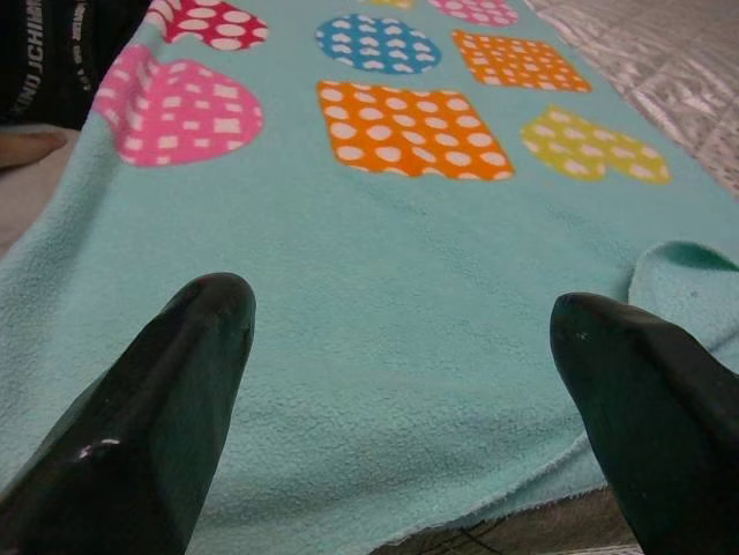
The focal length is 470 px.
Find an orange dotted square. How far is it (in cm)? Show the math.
Position in the image: (404, 132)
Endpoints: (327, 125), (494, 138)
Size in the image = √((494 - 327)² + (138 - 125)²) = 168 px
Actual size ≈ 13.5 cm
Depth = focal length × actual size / size in the image = 470 × 13.5 / 168 = 37.8 cm
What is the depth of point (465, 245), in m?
0.283
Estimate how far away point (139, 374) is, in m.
0.063
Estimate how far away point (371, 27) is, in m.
0.511
